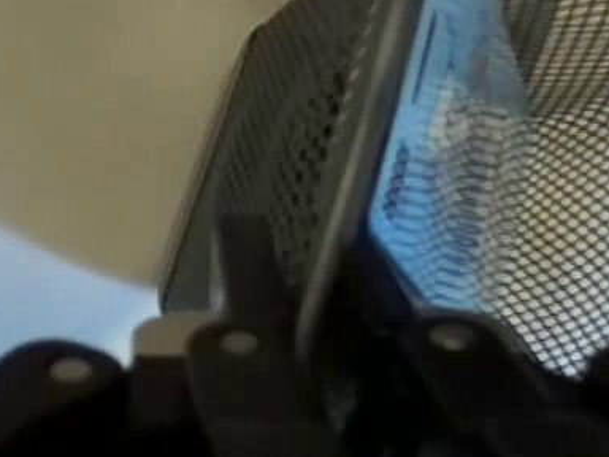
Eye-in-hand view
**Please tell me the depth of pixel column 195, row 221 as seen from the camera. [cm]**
roughly 27.6 cm

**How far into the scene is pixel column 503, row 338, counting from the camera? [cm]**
roughly 13.8 cm

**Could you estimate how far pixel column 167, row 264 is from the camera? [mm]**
roughly 285 mm

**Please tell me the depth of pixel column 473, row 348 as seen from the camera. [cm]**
roughly 13.3 cm

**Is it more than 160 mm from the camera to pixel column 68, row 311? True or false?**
true

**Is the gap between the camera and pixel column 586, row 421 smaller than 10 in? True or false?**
true

